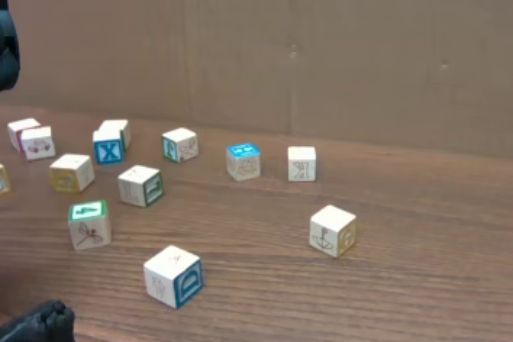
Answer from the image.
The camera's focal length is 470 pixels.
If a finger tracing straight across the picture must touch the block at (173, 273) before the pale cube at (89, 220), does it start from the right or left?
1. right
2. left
1. right
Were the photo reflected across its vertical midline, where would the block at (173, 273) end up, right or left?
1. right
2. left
1. right
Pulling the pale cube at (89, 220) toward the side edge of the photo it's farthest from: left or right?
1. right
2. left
1. right
